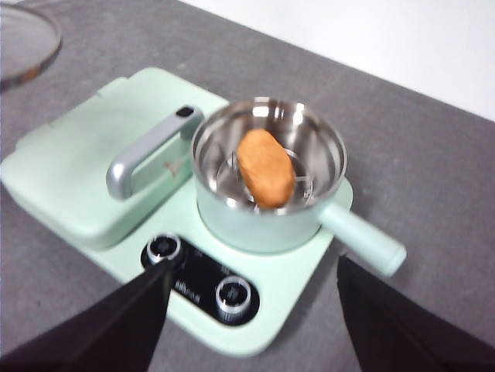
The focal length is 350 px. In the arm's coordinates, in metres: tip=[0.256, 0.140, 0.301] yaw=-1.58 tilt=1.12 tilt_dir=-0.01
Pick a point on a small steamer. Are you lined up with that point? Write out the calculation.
Small steamer: at (255, 229)
Where the gripper would land, going straight down: below the image
Gap right in the image ≈ 0.003 m
Gap up in the image ≈ 0.129 m
Image right, in the arm's axes = (cos(yaw), sin(yaw)) = (cos(-1.58), sin(-1.58)) = (-0.009, -1.000)
Image up, in the arm's axes = (-sin(yaw), cos(yaw)) = (1.000, -0.009)
Move = gap right * image right + gap up * image up = 0.003 * (-0.009, -1.000) + 0.129 * (1.000, -0.009) = (0.129, -0.004) m
New position = tip + move = (0.256, 0.140) + (0.129, -0.004) = (0.385, 0.136) m
Distance to move = sqrt(0.129^2 + (-0.004)^2) = 0.129 m
Lined up (within 0.02 m)? 0.129 >= 0.02, so no
